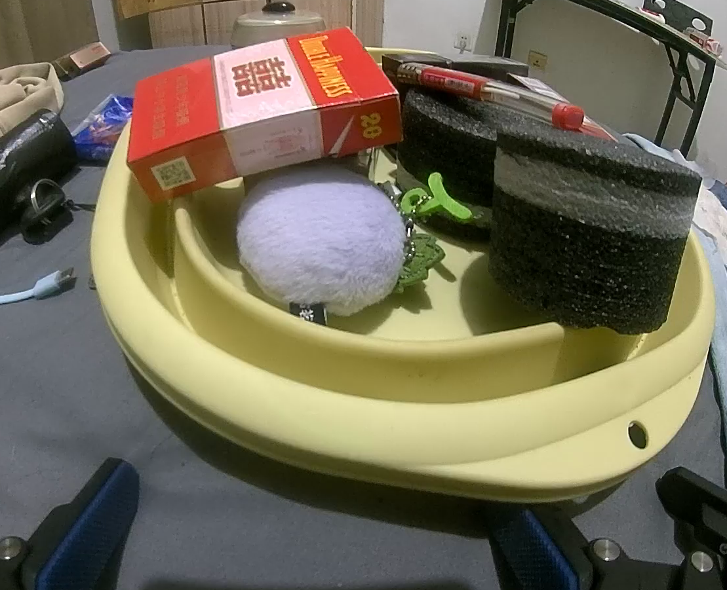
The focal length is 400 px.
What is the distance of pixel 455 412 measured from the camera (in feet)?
0.255

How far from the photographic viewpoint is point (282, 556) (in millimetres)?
84

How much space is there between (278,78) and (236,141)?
0.098ft

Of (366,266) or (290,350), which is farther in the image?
(366,266)

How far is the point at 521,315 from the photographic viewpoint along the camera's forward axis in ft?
0.444

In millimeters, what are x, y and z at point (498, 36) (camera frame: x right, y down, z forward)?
(535, -978, 1229)

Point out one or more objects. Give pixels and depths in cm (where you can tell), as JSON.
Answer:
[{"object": "pale yellow plastic basin", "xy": [377, 389]}, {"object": "black foam cylinder", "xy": [590, 232], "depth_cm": 9.1}]

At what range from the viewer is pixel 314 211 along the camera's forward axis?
0.122m

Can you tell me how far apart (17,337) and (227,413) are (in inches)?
4.52

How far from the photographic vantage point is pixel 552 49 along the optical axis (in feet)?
4.831

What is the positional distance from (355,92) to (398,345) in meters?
0.081

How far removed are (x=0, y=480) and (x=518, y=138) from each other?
0.184 meters

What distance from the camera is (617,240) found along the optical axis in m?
0.089

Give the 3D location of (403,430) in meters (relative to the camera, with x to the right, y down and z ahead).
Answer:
(0.008, 0.026, 0.075)

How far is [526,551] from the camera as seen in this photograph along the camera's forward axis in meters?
0.078

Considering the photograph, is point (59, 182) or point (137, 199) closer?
point (137, 199)

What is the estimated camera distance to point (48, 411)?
0.322 feet

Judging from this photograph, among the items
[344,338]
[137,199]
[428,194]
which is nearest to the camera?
[344,338]
